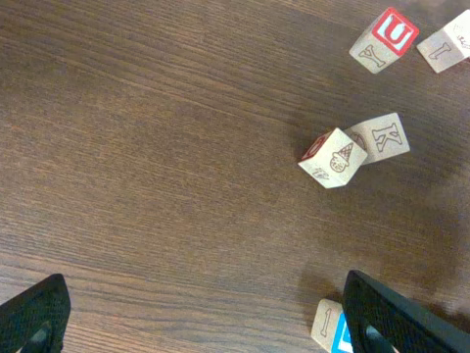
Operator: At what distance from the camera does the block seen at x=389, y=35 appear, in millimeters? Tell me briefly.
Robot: 240 millimetres from the camera.
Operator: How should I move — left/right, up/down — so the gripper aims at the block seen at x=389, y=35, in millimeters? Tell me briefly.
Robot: The move is 138 millimetres right and 63 millimetres up.
